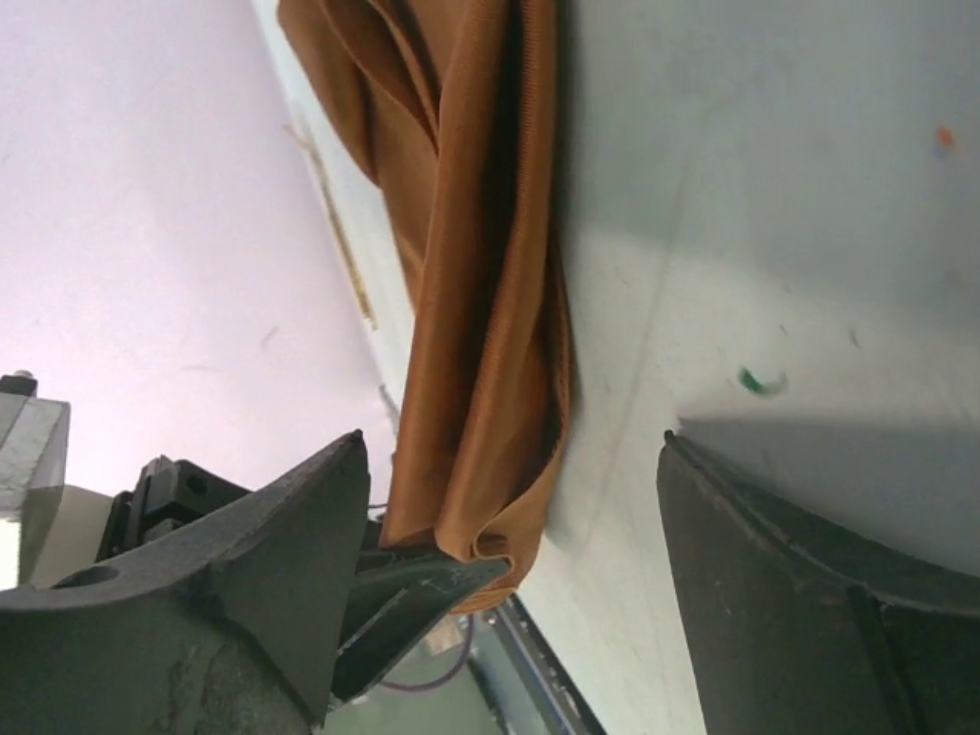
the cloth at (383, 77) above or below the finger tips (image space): Above.
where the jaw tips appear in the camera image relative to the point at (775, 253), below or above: Below.
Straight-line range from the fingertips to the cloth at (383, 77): 11.4 cm.
